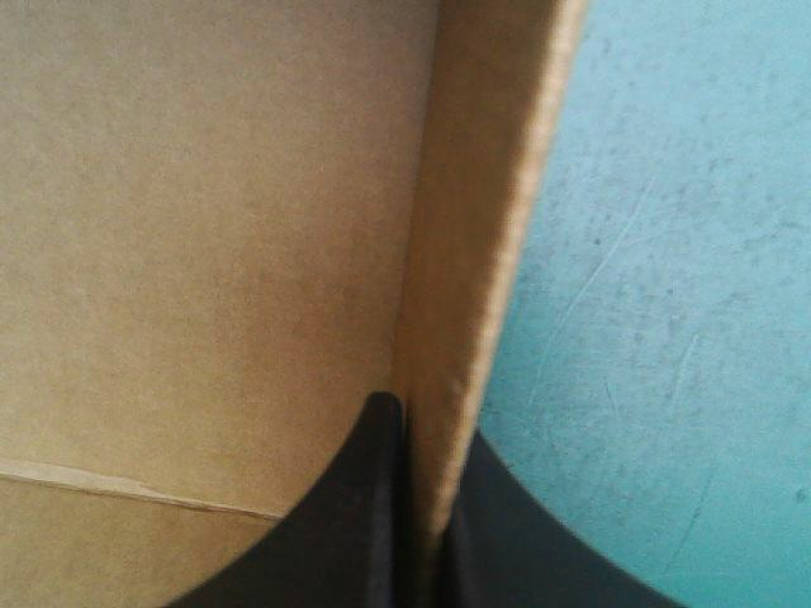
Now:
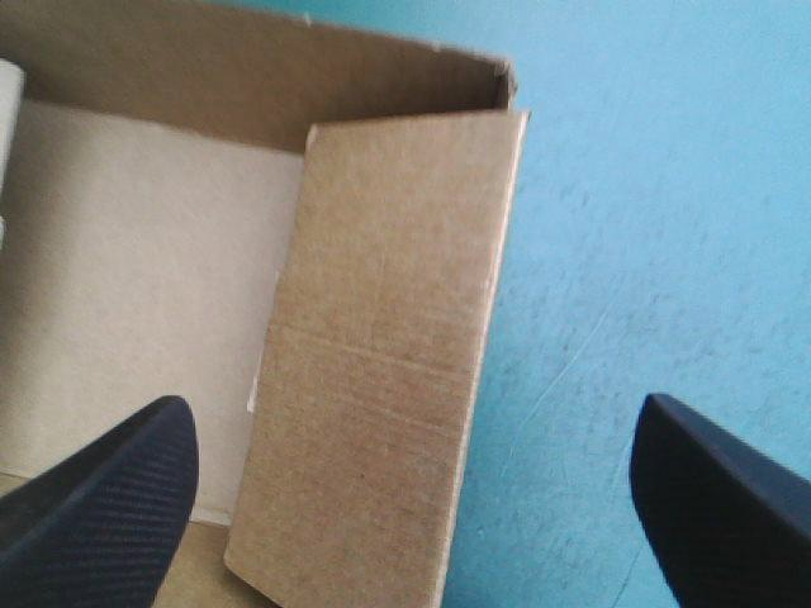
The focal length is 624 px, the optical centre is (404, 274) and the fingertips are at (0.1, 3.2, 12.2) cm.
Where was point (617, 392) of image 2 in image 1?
[670, 288]
